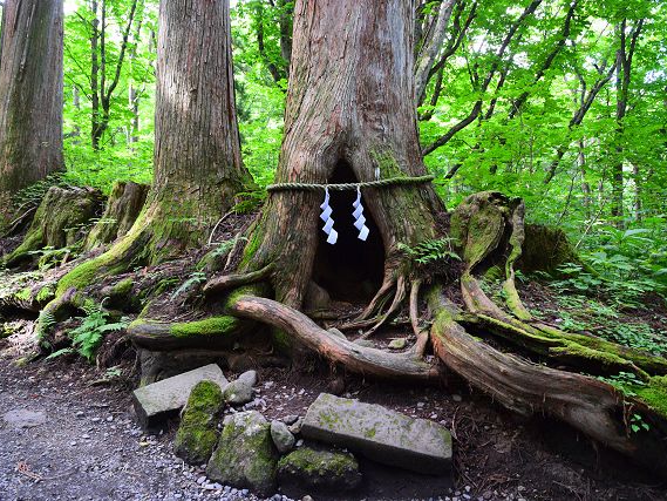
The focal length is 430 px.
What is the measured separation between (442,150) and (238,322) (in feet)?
21.2

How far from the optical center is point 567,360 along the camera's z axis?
2.38 m

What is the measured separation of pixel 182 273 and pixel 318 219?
1.51 metres

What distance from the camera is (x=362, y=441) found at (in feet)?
7.93

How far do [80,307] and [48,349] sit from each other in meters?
0.47

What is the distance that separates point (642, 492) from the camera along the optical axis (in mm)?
2106

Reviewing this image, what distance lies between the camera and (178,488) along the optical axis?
2.46 metres

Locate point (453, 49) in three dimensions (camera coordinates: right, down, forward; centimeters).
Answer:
(253, -423, 896)

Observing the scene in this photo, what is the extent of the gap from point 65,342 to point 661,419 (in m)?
4.76

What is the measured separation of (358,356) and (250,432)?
2.72 feet

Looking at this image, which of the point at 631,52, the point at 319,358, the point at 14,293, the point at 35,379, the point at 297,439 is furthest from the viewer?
the point at 631,52

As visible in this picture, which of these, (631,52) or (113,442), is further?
(631,52)

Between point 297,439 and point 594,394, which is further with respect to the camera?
point 297,439

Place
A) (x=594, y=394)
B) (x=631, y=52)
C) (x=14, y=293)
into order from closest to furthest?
(x=594, y=394) < (x=14, y=293) < (x=631, y=52)

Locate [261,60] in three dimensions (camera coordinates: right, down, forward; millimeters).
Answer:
(-1843, -4905, 11011)

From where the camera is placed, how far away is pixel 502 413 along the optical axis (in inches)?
102

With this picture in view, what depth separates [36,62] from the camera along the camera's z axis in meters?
7.42

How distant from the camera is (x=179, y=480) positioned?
8.29ft

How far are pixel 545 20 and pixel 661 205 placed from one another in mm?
5673

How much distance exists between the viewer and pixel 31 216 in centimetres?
701

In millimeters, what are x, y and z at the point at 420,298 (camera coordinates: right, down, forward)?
(724, 401, 3540)

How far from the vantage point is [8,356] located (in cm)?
433
